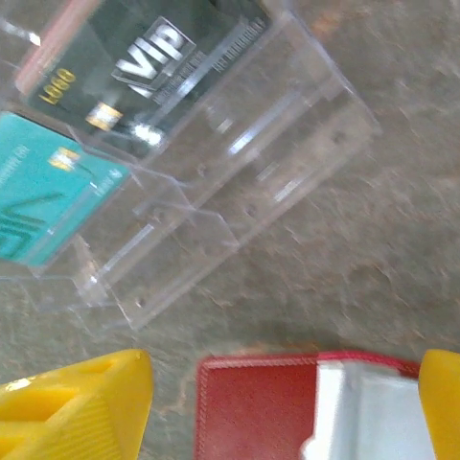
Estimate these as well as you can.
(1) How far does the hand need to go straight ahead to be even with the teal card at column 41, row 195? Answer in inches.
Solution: 3.6 in ahead.
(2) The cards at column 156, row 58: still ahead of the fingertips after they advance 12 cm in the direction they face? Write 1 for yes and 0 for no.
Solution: 0
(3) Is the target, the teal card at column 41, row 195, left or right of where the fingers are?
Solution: Pretty sure it's left.
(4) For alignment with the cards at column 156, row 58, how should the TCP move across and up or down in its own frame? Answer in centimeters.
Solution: Go 4.9 cm left and 6.8 cm up.
